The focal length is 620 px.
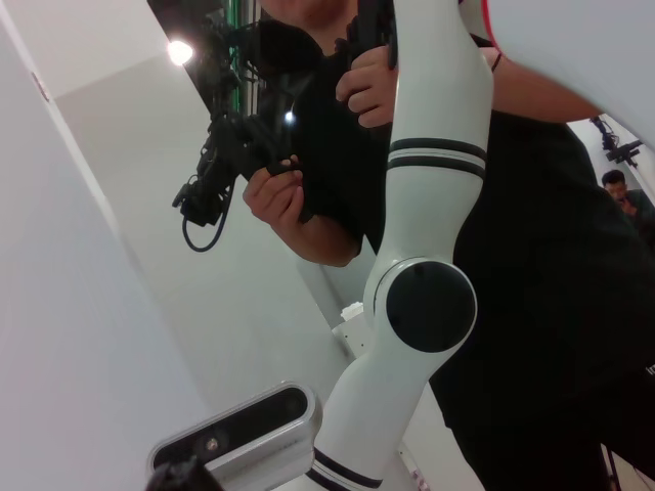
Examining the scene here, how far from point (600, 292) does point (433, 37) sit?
61.8cm

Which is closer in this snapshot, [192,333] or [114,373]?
[114,373]

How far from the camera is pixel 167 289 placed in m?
1.707

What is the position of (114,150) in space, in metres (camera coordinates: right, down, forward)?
(-0.599, -0.285, 1.821)

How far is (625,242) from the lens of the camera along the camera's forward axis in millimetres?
901

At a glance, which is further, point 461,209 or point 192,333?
point 192,333

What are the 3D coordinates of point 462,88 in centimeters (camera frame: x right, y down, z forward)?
(8.8, -10.0, 39.1)

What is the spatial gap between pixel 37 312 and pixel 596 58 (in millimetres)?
627

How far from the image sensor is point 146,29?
1973 millimetres

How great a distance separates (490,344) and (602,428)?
0.731 feet

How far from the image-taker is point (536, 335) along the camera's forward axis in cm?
93.0

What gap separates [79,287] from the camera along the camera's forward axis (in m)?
0.724

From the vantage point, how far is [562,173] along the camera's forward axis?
88.6 centimetres

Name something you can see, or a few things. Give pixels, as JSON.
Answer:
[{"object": "person", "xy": [307, 195]}]

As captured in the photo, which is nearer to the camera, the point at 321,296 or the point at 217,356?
the point at 217,356

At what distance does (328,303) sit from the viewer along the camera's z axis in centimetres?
346.7

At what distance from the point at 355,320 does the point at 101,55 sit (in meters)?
1.109

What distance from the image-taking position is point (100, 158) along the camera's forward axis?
1804 mm
